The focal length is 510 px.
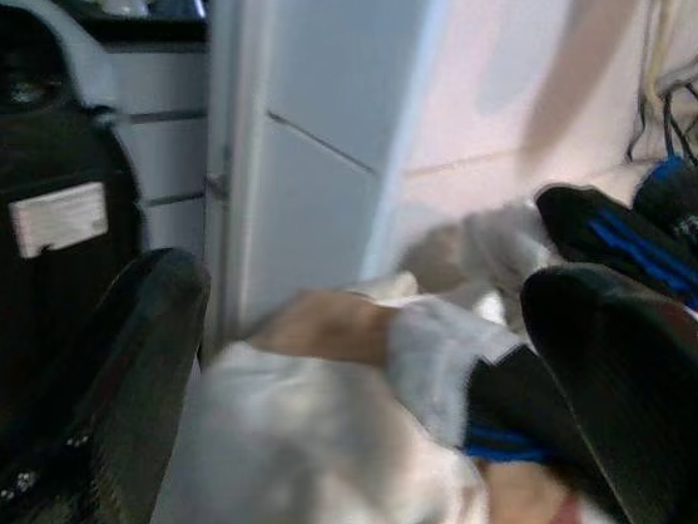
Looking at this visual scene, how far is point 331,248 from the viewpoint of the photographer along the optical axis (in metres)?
0.365

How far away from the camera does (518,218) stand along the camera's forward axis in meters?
0.259

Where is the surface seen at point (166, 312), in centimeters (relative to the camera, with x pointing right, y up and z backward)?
(-2.8, -0.8, -7.7)

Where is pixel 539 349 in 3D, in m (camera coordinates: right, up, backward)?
(0.037, -0.017, -0.102)

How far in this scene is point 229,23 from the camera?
14.01 inches

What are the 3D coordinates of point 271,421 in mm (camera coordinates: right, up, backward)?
(-29, -58, -186)

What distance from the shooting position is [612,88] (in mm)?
437

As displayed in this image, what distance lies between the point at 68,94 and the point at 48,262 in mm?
133

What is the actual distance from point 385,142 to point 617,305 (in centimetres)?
24.1

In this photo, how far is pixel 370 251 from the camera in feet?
1.113

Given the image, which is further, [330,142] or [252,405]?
[330,142]

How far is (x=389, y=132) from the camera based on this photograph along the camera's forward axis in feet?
0.982

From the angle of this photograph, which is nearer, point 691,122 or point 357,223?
point 357,223

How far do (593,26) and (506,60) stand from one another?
0.099 meters

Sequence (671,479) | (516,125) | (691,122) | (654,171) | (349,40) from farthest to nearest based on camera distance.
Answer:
(691,122), (516,125), (349,40), (654,171), (671,479)

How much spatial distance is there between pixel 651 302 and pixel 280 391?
0.475ft

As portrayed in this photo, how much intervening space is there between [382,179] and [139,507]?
26.1 cm

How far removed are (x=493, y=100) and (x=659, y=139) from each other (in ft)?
1.147

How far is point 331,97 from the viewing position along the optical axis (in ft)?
1.063

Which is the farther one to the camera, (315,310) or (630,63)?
(630,63)

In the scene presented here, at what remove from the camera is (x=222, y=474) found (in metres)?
0.181

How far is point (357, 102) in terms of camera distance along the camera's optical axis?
31.0 centimetres

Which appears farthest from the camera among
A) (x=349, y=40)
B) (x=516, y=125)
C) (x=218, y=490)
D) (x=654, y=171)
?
(x=516, y=125)
